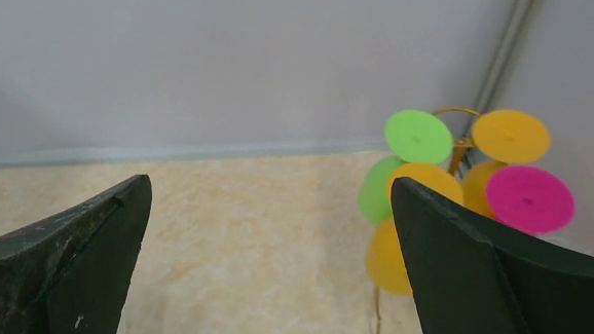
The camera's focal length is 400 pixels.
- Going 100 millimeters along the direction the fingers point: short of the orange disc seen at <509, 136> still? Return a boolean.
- true
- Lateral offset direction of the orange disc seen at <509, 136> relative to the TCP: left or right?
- Right, judging by the image.
